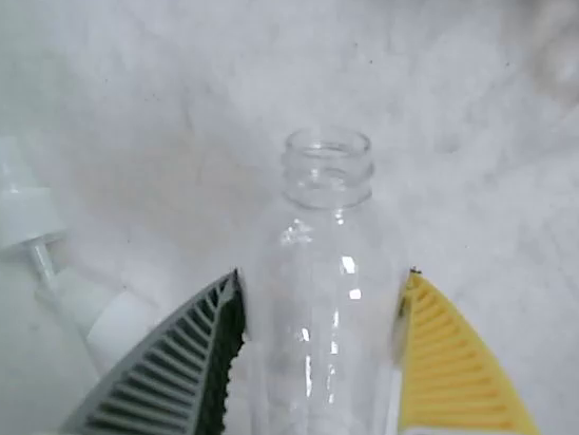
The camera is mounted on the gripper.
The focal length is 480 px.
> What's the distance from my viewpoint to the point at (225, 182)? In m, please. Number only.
0.179
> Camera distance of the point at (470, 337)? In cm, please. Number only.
10.3
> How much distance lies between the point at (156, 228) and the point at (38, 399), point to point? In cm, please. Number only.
9.3
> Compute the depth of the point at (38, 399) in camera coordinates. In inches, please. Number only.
8.0
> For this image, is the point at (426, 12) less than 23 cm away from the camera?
yes
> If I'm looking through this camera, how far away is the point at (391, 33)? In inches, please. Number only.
6.4
